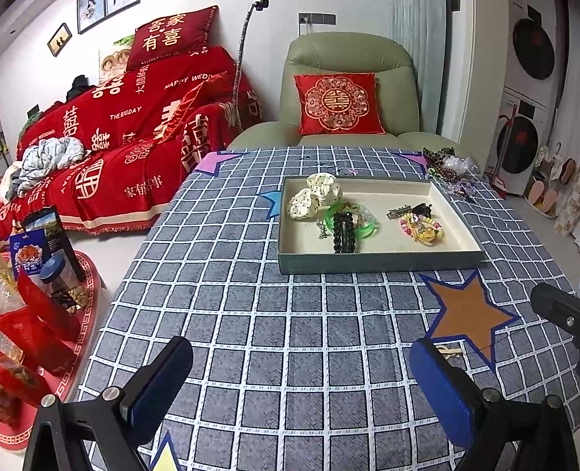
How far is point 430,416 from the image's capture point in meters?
0.169

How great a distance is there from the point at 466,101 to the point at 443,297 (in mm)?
1308

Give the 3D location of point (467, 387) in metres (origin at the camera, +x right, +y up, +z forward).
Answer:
(0.059, -0.048, 0.059)

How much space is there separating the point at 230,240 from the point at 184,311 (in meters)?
0.134

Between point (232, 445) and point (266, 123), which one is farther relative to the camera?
point (266, 123)

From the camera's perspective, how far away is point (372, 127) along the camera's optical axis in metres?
1.128

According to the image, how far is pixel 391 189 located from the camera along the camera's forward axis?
46.8 cm

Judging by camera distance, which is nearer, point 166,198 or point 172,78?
point 166,198

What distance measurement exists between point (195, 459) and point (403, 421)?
189mm

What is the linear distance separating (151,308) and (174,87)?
5.411ft

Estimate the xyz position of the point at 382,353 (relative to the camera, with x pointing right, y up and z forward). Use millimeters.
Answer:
(93, -117, 229)

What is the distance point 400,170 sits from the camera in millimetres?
567

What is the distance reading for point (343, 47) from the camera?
3.846ft

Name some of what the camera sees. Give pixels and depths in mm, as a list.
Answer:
- shallow tray [461, 223]: 356 mm
- pale hair clip [450, 350]: 215 mm
- green armchair [347, 56]: 1184 mm
- red-covered sofa [129, 128]: 1467 mm

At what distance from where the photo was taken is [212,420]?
18.4 cm

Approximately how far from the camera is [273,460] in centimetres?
15.4

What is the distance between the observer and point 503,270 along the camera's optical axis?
30.2 centimetres

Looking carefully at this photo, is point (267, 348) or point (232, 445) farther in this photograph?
point (267, 348)
